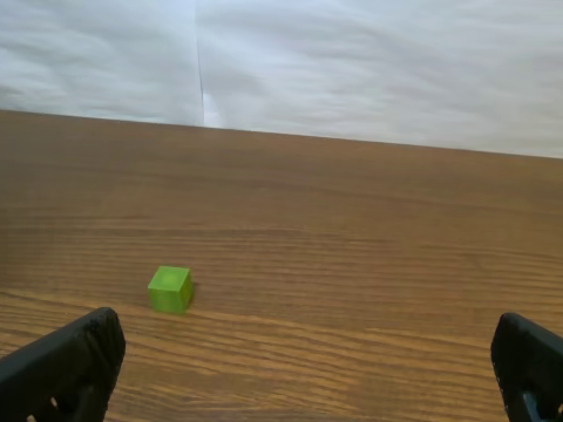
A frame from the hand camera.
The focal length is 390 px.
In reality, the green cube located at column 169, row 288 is 3.6cm wide.
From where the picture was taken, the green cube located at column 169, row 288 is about 30.7cm away.
